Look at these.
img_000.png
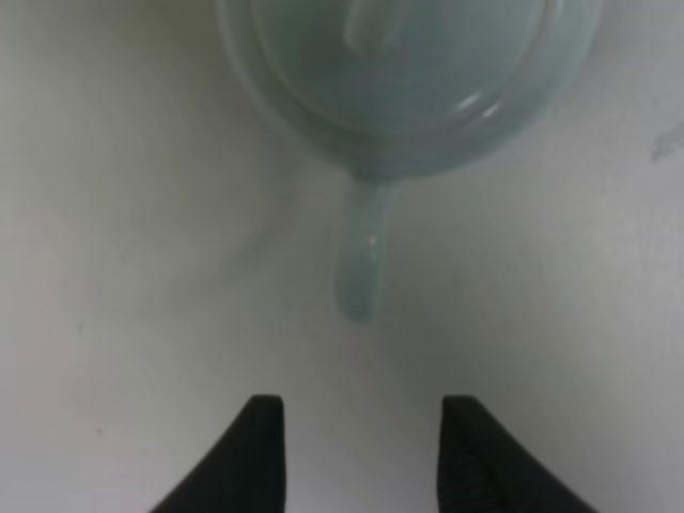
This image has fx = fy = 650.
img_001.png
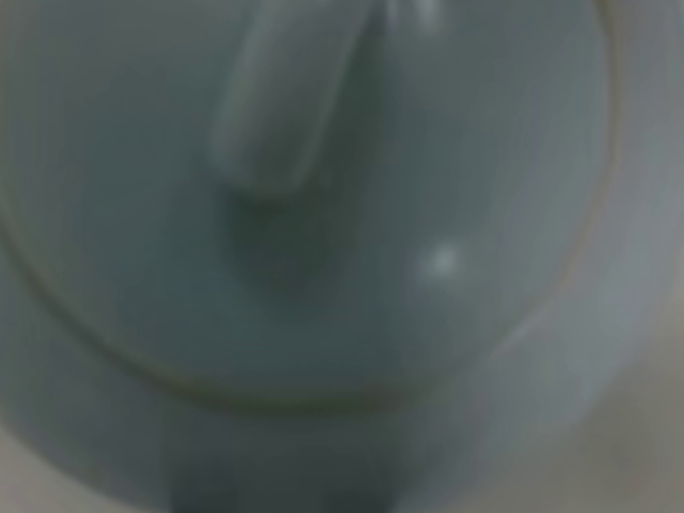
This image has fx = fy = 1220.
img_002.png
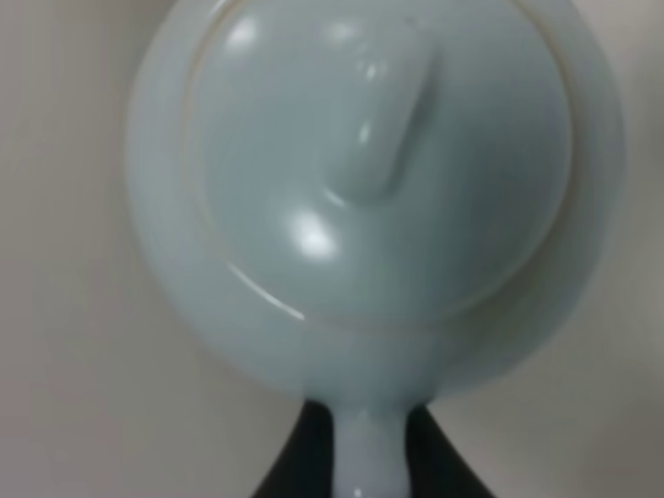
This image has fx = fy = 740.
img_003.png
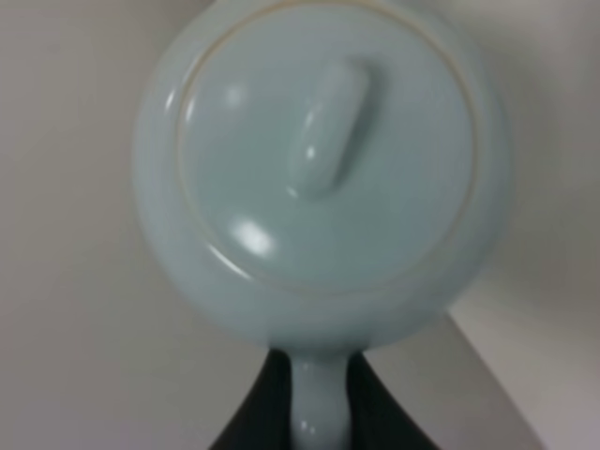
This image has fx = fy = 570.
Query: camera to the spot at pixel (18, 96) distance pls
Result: 31.3 centimetres or so.
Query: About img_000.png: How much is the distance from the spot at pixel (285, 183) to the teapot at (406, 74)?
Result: 4.7 centimetres
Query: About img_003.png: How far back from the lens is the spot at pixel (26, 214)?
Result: Roughly 30.3 centimetres from the viewpoint.
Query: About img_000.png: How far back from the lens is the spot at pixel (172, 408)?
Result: It's about 22.6 centimetres away.
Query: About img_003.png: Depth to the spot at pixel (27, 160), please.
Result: 30.8 centimetres.
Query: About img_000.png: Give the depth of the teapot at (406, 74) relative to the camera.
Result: 17.5 centimetres.
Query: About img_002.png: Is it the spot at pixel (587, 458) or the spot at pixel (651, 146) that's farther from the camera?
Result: That would be the spot at pixel (587, 458).
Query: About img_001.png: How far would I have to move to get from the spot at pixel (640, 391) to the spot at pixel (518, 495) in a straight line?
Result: Approximately 3.3 centimetres.
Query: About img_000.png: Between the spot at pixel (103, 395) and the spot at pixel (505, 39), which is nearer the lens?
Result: The spot at pixel (505, 39), it seems.
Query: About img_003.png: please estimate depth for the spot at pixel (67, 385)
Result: Looks like 28.8 centimetres.
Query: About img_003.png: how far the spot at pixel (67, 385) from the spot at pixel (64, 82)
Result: It comes to 16.0 centimetres.
